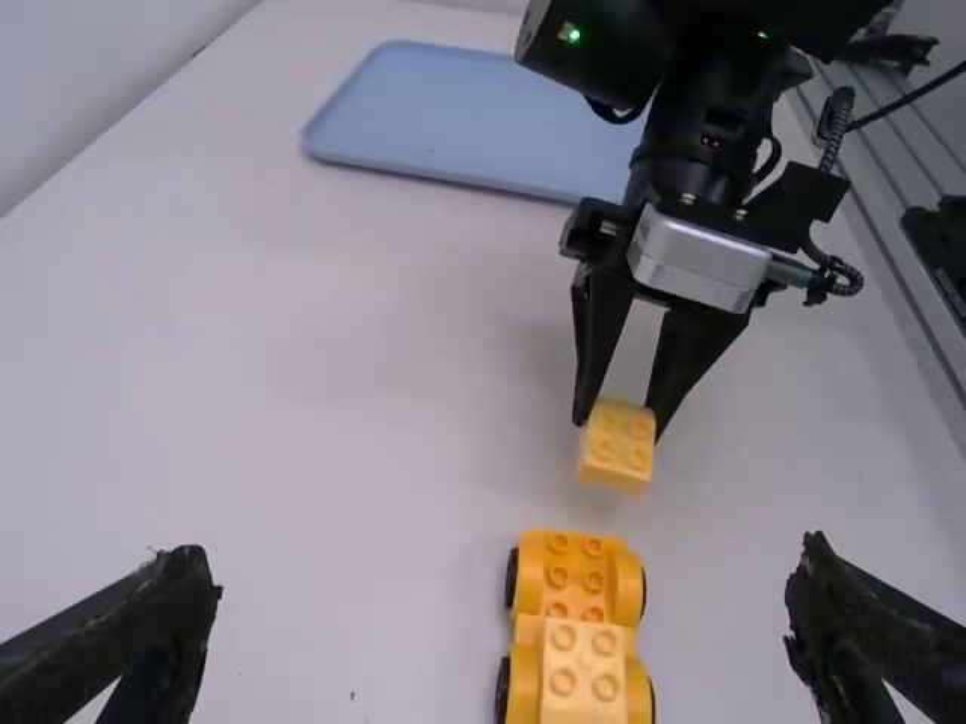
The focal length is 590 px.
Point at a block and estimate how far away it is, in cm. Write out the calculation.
Pixel: (615, 460)
Opposite edges: (583, 438), (653, 452)
Size in the image = sqrt((653 - 583)**2 + (452 - 438)**2) = 71 px
Actual size ~ 3.3 cm
Distance = focal length * actual size / size in the image = 590 * 3.3 / 71 = 27.4 cm
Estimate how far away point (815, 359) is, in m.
0.41
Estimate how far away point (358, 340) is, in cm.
37.9
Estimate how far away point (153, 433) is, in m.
0.32
